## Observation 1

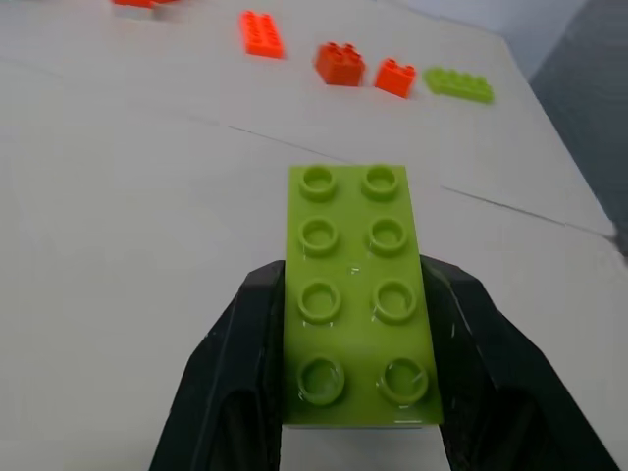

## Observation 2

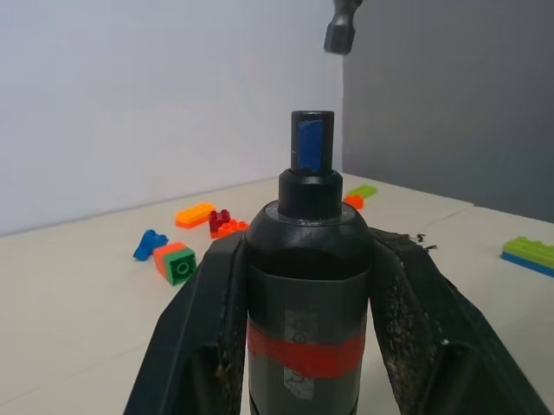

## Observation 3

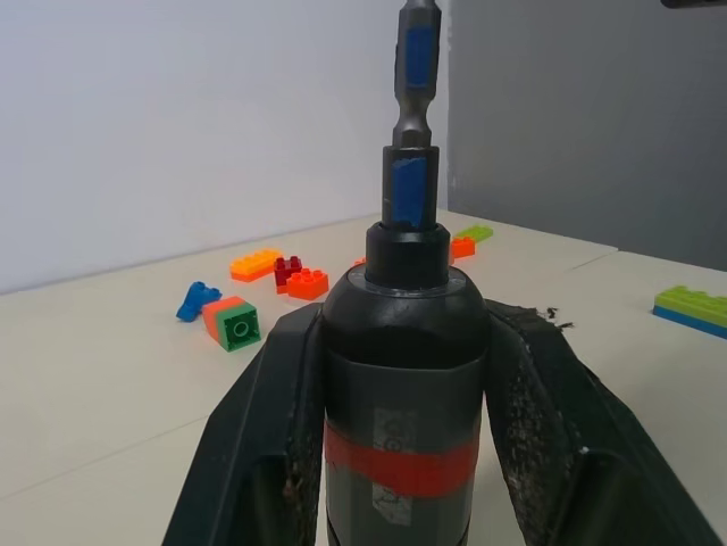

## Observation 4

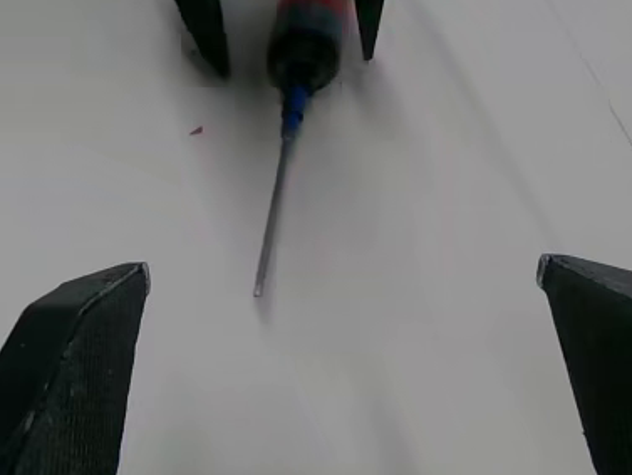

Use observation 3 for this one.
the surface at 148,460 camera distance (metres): 0.262
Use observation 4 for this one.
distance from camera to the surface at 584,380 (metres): 0.091
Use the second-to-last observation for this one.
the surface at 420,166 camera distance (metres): 0.080
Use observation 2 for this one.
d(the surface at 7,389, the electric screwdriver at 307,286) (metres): 0.288
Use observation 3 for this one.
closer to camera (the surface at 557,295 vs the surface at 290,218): surface at 557,295
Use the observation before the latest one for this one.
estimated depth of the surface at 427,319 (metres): 0.079
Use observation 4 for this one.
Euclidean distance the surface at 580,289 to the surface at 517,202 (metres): 0.237
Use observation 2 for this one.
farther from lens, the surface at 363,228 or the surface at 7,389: surface at 7,389
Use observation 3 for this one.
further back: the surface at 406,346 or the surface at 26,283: surface at 26,283
